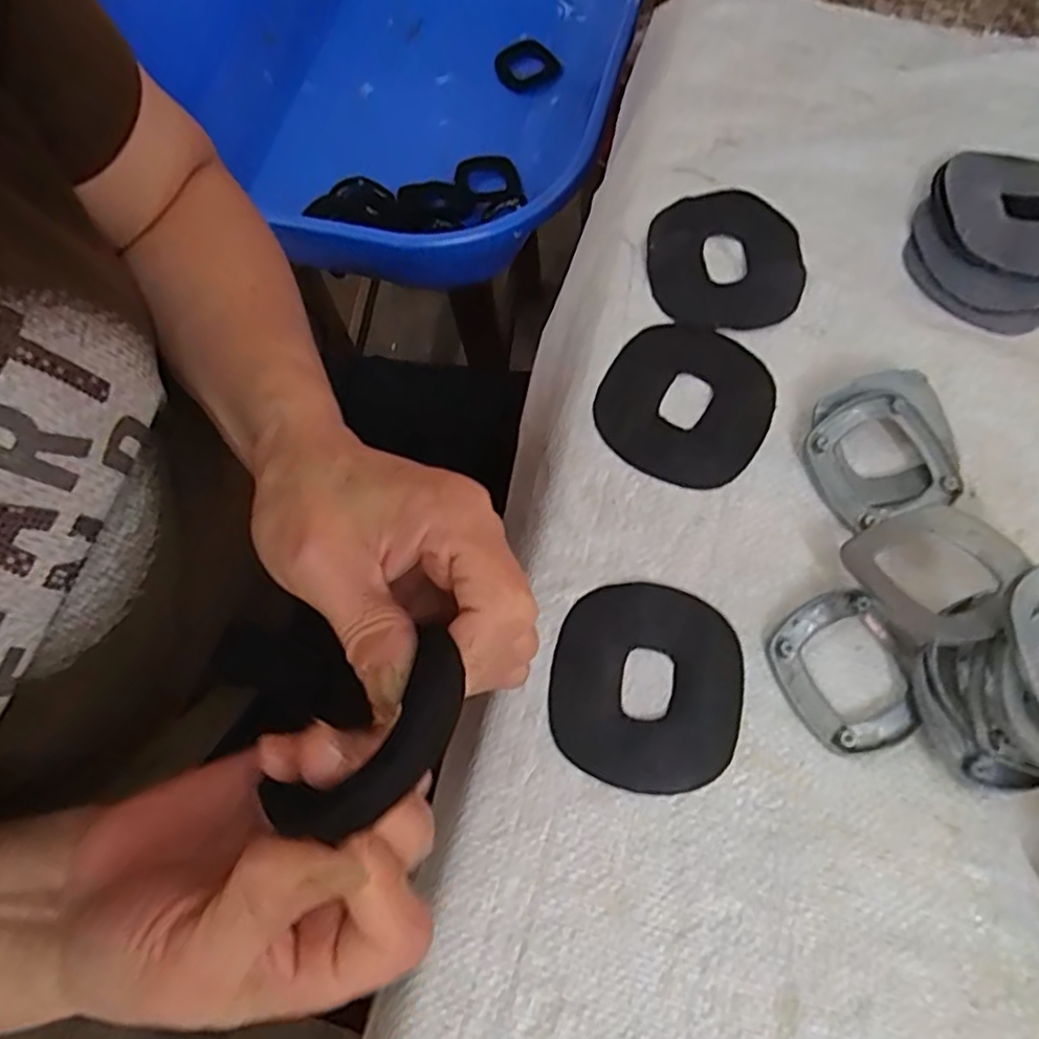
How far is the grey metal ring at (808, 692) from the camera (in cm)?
28.4
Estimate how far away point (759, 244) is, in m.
0.35
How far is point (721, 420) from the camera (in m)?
0.33
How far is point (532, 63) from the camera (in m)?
0.73
